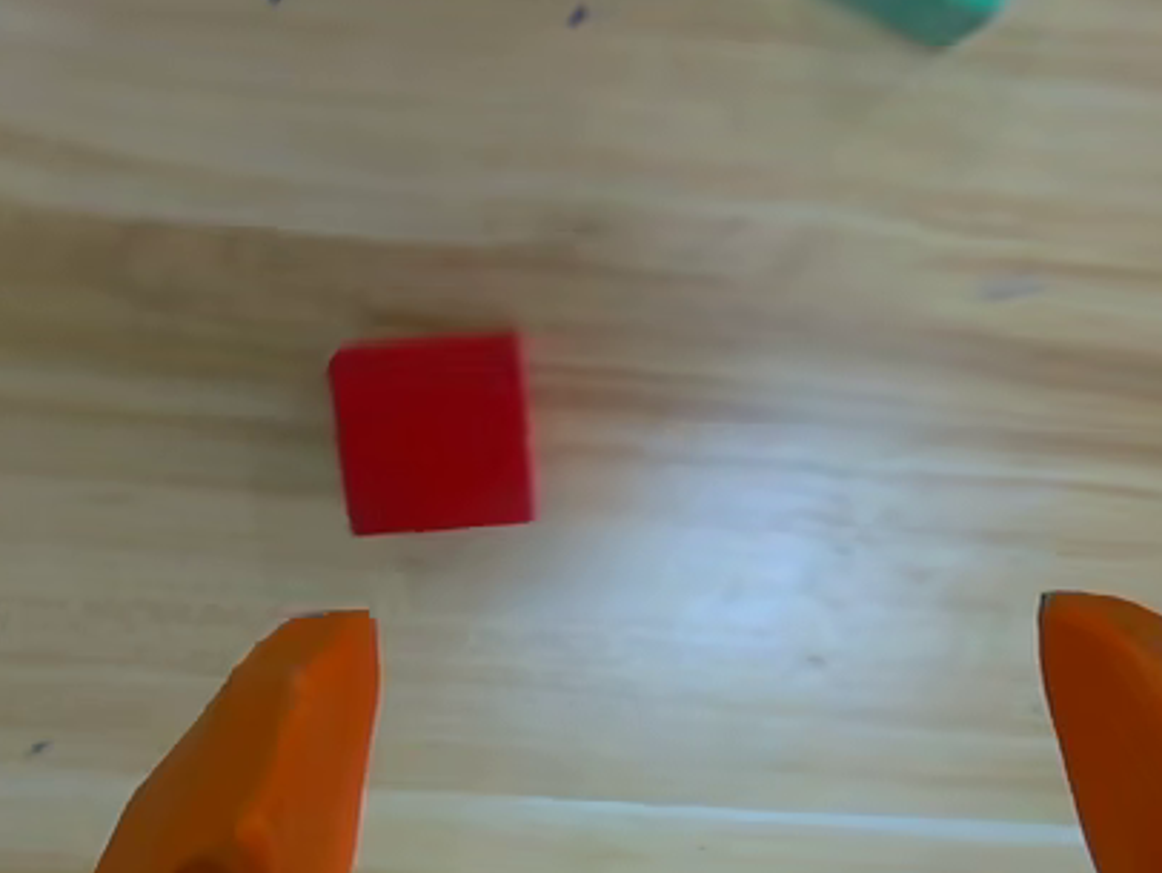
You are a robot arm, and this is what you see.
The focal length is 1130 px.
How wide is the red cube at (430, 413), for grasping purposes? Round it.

0.04 metres

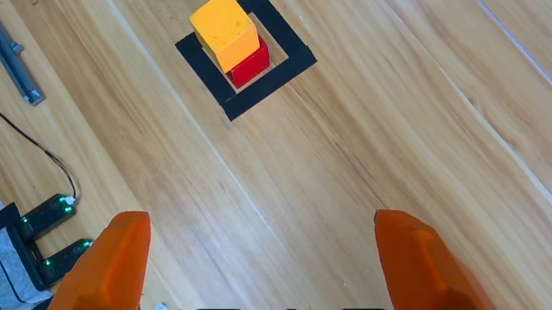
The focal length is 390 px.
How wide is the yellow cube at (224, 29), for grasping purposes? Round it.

0.04 metres

